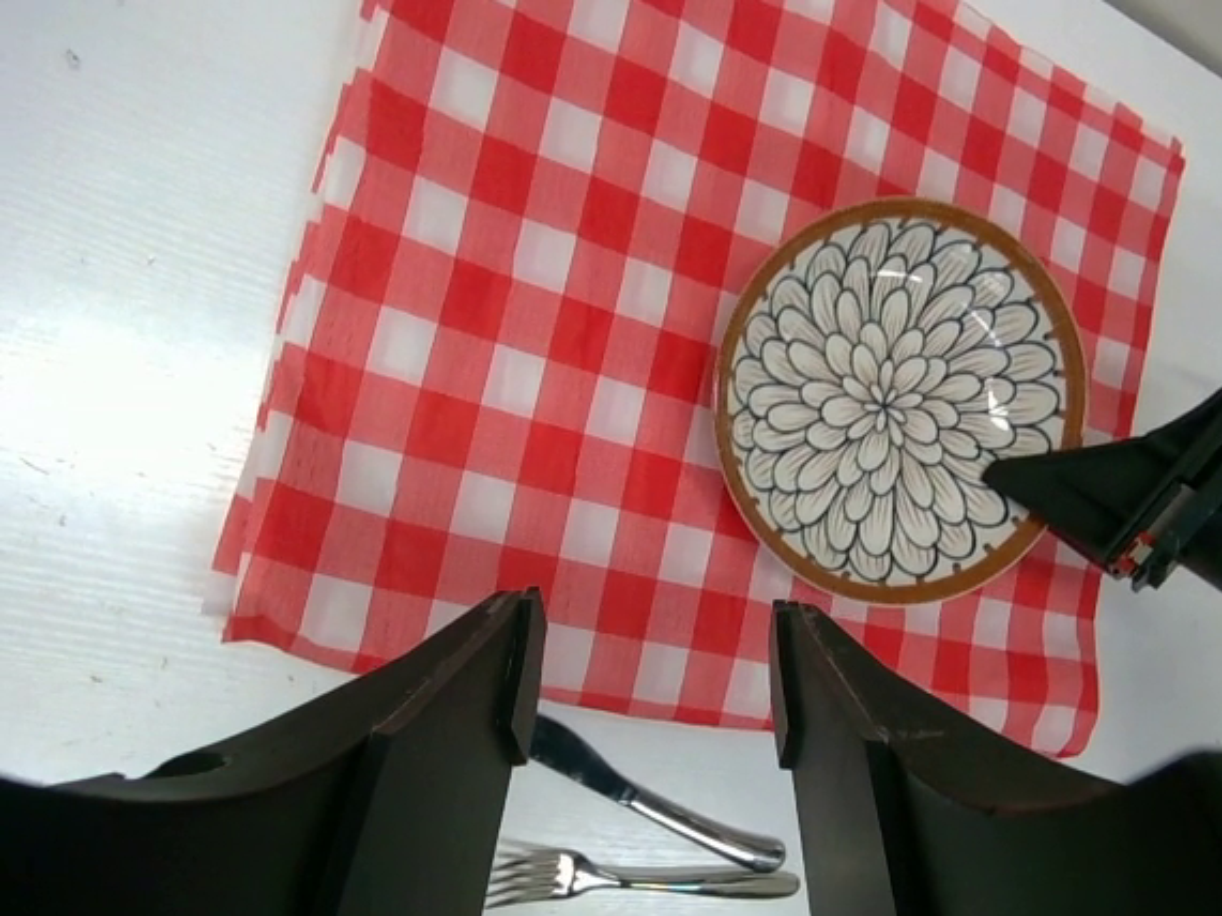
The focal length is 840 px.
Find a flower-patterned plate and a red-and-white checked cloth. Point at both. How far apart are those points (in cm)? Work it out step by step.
Flower-patterned plate: pixel (902, 354), depth ≈ 45.8 cm
Red-and-white checked cloth: pixel (559, 187), depth ≈ 41.7 cm
Offset in the image plane ≈ 19.6 cm
Depth offset = 45.8 − 41.7 = 4.1 cm
Total distance = √(offset in the image plane² + depth offset²) = √(19.6² + 4.1²) = 20.0 cm
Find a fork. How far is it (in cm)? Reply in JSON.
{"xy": [529, 872], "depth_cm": 43.6}
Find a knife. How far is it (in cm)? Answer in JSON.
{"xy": [559, 747], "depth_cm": 43.8}
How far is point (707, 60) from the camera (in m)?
0.44
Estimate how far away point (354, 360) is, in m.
0.38
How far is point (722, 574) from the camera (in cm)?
46.3
